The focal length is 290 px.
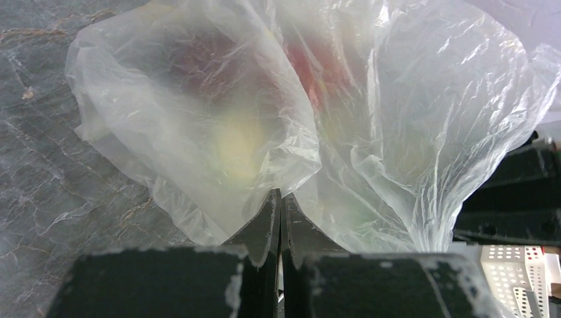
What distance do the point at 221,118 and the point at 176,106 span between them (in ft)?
0.11

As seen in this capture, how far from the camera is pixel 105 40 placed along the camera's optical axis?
17.7 centimetres

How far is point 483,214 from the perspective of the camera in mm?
212

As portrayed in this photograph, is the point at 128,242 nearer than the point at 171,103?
Yes

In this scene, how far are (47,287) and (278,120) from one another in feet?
0.51

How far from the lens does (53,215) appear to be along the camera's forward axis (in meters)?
0.14

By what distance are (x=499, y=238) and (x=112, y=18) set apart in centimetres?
30.2

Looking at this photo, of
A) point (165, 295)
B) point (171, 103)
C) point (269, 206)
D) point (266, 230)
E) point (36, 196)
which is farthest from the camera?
point (171, 103)

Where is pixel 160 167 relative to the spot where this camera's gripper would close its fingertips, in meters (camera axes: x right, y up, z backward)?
(-0.079, 0.014, -0.037)

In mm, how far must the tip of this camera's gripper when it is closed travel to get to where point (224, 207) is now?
54

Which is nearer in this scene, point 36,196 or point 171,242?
point 36,196

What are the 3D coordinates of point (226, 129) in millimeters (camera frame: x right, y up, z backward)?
(-42, 22, -203)

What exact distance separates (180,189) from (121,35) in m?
0.11

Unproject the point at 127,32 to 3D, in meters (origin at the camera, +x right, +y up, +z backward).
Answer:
(-0.103, 0.083, -0.185)

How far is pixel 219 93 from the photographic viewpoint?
0.21 metres

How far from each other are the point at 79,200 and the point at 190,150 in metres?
0.07

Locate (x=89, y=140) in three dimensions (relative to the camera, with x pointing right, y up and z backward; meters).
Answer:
(-0.110, 0.011, -0.160)

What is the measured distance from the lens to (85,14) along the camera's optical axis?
169 millimetres

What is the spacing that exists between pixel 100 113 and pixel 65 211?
0.06 meters

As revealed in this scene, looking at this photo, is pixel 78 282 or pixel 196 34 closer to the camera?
pixel 78 282

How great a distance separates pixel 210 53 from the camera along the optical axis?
210mm

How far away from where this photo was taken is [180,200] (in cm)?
19.0

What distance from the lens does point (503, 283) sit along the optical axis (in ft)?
2.02

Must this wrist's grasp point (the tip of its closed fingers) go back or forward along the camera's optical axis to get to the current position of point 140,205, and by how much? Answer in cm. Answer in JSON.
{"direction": "forward", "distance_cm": 2.5}

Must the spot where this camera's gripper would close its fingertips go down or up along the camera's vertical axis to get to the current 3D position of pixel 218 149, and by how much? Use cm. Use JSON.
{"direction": "up", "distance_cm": 2.6}

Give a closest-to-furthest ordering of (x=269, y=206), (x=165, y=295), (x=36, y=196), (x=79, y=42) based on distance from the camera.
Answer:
(x=165, y=295)
(x=269, y=206)
(x=36, y=196)
(x=79, y=42)

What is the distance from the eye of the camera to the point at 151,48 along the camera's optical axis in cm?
19.5
